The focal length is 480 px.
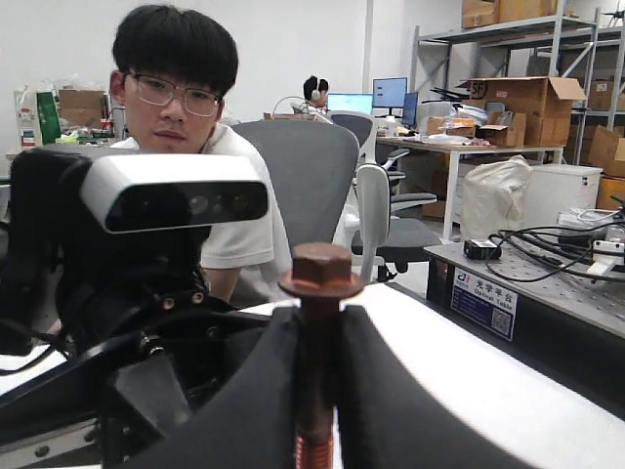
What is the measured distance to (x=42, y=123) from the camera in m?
2.505

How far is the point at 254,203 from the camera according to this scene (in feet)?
0.676

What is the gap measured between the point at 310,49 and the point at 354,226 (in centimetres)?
299.1

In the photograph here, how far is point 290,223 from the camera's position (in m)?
1.147

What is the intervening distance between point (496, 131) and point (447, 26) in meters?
2.286

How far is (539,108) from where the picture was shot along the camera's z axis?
3364mm

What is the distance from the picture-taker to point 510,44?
516.5cm

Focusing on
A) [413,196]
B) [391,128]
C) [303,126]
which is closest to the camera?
[303,126]

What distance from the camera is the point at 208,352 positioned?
0.638ft

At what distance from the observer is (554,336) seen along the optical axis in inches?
22.98

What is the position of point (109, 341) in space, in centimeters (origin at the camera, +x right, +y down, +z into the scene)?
(-7.6, 4.7, 17.4)

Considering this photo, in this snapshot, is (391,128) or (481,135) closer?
(481,135)

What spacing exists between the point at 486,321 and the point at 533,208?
9.874 feet

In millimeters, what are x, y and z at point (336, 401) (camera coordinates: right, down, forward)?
(4, 44, 110)

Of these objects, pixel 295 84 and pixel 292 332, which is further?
pixel 295 84

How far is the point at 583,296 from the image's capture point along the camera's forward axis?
601mm

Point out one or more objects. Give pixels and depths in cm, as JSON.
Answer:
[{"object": "copper bolt", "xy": [320, 271], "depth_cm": 10.3}]

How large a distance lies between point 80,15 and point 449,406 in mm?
3953
